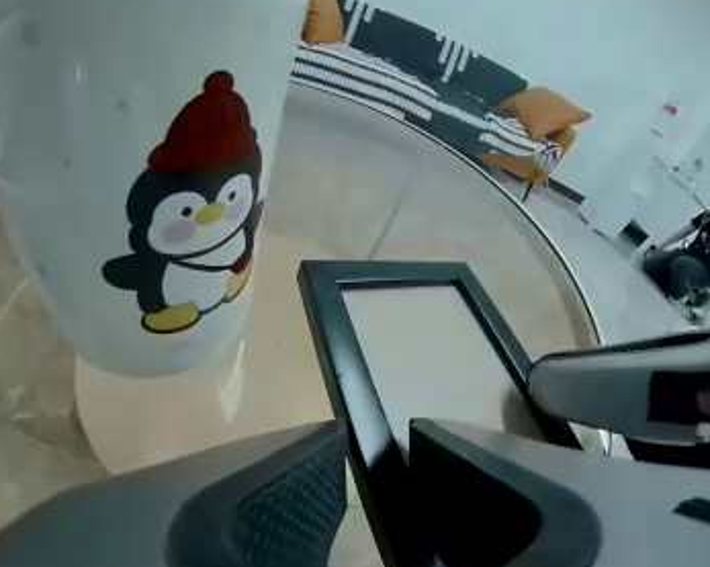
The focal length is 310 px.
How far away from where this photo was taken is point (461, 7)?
4.646ft

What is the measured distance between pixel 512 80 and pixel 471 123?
0.795 m

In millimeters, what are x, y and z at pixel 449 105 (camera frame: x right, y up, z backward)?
(446, 865, -1320)

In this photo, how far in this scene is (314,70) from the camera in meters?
1.218

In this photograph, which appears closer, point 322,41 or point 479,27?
point 322,41

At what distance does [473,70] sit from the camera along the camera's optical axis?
1644 millimetres

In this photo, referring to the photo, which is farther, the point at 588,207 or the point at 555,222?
the point at 588,207

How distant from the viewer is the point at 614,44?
1376 millimetres

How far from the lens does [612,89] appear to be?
160.4 cm

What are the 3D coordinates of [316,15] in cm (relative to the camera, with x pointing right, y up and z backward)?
(-19.3, 118.7, -110.5)

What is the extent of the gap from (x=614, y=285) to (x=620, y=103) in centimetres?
150.2

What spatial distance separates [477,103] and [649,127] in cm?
137.3

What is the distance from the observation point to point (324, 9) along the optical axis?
115.4cm

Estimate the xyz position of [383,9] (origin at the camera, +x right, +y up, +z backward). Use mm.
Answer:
(143, 1635, -1459)

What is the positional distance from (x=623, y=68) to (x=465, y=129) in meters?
1.592

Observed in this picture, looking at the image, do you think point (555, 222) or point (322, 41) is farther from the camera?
point (555, 222)

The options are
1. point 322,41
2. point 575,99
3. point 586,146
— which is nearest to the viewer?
point 322,41

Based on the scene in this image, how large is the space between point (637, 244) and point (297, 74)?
319.2 cm

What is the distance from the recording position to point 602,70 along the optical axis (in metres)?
1.530

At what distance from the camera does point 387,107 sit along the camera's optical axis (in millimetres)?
1332

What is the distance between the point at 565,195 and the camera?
7.467 feet

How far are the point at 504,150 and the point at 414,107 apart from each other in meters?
0.541

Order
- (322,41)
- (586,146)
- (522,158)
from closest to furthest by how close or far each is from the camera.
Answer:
(322,41)
(522,158)
(586,146)
